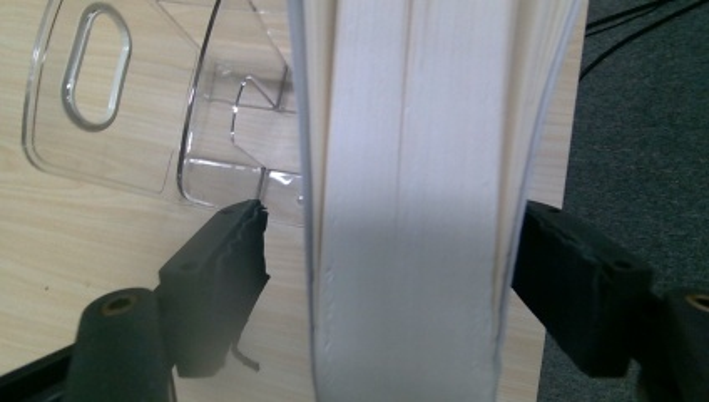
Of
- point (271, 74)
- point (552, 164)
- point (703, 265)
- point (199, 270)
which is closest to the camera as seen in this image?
point (199, 270)

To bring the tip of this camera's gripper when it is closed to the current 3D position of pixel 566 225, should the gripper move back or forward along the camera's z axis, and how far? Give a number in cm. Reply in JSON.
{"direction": "back", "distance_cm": 3.3}

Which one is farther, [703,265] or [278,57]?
[703,265]

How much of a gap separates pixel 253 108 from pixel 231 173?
64mm

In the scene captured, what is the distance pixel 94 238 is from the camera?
337 mm

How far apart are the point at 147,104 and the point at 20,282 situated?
0.676ft

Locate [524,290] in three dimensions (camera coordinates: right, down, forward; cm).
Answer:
(4.2, 2.2, 9.0)

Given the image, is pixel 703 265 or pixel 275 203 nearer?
pixel 275 203

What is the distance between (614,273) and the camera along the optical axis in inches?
2.52

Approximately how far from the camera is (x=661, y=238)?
2.848ft

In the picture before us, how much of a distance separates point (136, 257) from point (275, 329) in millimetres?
146

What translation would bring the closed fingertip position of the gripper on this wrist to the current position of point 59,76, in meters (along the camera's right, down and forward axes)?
(-0.179, -0.078, 0.095)

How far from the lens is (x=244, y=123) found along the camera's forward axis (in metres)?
0.334

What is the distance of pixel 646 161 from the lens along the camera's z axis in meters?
0.894

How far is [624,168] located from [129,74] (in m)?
1.048

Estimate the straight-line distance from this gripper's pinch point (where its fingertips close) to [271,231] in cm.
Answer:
22.2

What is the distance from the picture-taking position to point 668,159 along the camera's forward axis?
2.910 ft

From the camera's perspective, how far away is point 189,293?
0.066 m

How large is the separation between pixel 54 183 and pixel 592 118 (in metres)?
1.084

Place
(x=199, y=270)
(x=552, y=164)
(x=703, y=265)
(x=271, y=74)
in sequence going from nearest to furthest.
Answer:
(x=199, y=270), (x=552, y=164), (x=271, y=74), (x=703, y=265)

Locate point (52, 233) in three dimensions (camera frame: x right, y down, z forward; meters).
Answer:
(-0.287, 0.032, 0.344)

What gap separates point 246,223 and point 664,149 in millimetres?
1137

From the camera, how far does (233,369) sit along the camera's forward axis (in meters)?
0.306

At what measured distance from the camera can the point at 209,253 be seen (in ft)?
0.235

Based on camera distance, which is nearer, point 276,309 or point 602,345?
point 602,345

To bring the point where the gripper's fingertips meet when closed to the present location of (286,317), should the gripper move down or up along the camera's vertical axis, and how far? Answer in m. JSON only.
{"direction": "down", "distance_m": 0.092}

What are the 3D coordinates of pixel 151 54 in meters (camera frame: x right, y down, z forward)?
(-0.198, -0.143, 0.353)
